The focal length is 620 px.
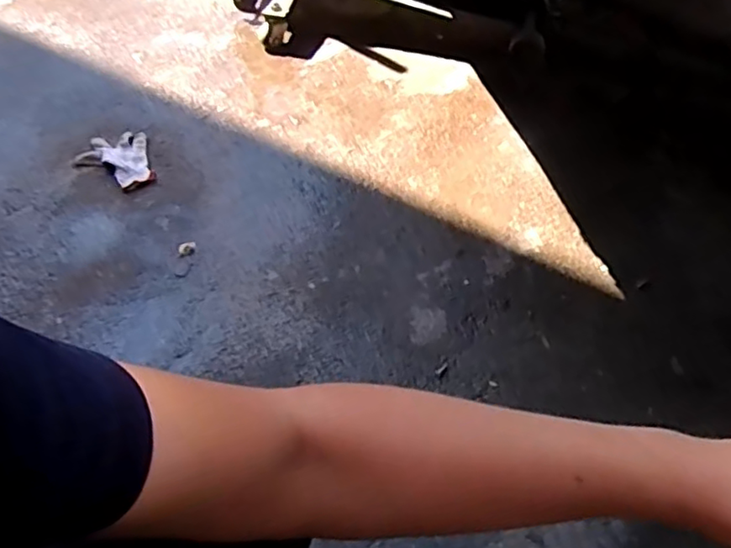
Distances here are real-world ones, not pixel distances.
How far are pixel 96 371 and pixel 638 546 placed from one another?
2.393ft

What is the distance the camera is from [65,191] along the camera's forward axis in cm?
117.6

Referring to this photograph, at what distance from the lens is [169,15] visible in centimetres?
155.7

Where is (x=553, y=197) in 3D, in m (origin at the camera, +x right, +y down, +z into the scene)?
(0.353, -0.144, 1.171)

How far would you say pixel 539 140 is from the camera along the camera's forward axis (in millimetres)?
1292

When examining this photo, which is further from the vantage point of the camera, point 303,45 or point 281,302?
point 303,45

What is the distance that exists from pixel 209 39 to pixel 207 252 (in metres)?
0.700

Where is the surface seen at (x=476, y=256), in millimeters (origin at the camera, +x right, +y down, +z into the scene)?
(191, -29, 1067)

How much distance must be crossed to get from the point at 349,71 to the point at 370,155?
29.0 centimetres

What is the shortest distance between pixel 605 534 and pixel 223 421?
0.642 meters

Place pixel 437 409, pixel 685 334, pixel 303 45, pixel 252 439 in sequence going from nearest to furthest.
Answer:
pixel 252 439, pixel 437 409, pixel 685 334, pixel 303 45

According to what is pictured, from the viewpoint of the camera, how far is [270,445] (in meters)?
0.338

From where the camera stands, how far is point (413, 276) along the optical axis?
1037mm

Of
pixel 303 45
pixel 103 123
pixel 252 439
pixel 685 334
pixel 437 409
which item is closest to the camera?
pixel 252 439

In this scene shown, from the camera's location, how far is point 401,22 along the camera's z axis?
1.410 metres

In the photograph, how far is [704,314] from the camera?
39.23 inches

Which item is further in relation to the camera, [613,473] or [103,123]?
[103,123]

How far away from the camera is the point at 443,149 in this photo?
1.254 meters

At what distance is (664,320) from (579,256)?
171mm

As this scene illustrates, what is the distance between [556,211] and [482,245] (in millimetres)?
174

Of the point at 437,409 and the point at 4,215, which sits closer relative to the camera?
the point at 437,409

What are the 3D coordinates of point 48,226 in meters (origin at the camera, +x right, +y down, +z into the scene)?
(-0.570, -0.085, 1.120)

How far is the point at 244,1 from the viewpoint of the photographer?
147.1cm
